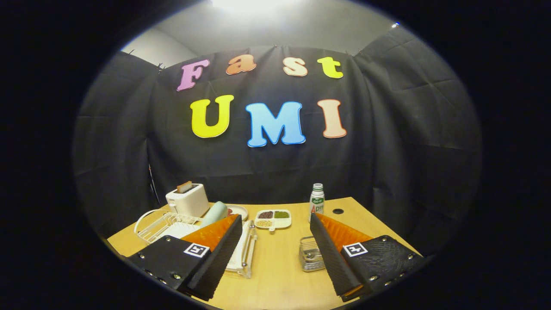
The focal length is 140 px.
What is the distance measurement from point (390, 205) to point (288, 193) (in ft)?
2.264

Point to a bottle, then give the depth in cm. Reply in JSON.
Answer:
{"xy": [317, 199], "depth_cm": 47.1}

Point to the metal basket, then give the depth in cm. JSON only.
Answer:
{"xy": [309, 253], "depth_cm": 27.0}

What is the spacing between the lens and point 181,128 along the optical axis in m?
0.769

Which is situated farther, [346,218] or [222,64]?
[222,64]

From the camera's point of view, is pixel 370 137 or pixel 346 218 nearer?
pixel 346 218

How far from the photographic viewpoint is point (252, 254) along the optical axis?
329mm

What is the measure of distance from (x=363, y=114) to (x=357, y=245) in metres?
1.017

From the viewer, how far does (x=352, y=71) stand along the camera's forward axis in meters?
0.790

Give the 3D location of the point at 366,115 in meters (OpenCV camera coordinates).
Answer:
(0.612, -0.363, 0.807)

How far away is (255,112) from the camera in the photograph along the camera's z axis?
799mm

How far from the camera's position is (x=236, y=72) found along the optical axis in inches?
30.35

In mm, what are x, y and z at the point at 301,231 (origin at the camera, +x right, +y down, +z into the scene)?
(85, 298, 453)

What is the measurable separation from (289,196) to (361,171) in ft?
1.746

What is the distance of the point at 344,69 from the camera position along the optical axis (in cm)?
79.6

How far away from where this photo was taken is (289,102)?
806 millimetres

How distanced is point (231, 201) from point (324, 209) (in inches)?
21.69

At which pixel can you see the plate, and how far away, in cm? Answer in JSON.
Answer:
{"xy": [178, 231], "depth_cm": 38.9}

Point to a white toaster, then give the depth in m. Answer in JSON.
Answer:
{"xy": [188, 199], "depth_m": 0.487}

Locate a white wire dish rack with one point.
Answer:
(157, 224)

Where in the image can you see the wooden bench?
(275,275)

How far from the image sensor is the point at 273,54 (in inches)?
30.09
